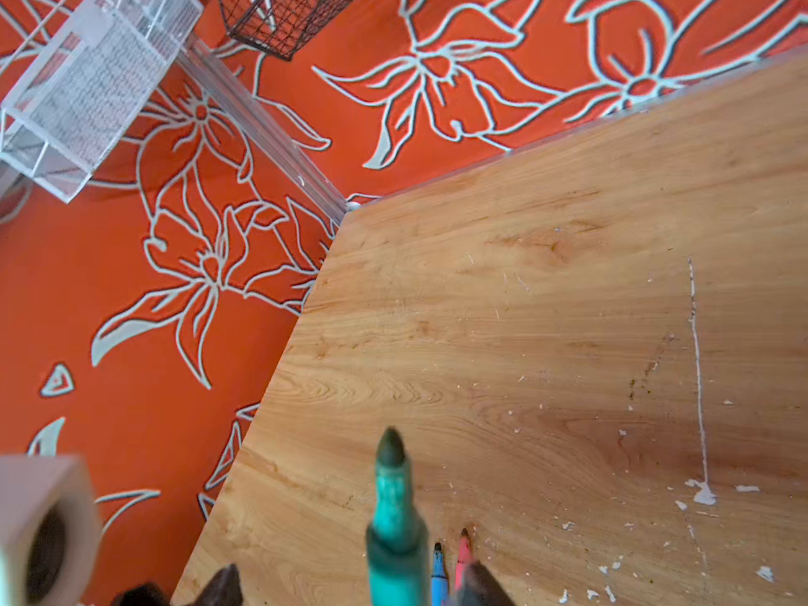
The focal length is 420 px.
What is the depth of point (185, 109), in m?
0.646
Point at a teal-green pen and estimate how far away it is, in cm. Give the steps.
Pixel: (395, 537)
Opposite edges: (369, 574), (428, 571)
Span in the image = √((428 - 369)² + (574 - 571)²) = 59 px
Actual span ≈ 1.3 cm
Depth = focal length × actual span / span in the image = 420 × 1.3 / 59 = 9.3 cm
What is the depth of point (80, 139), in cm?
42.5
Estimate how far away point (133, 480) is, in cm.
60.2
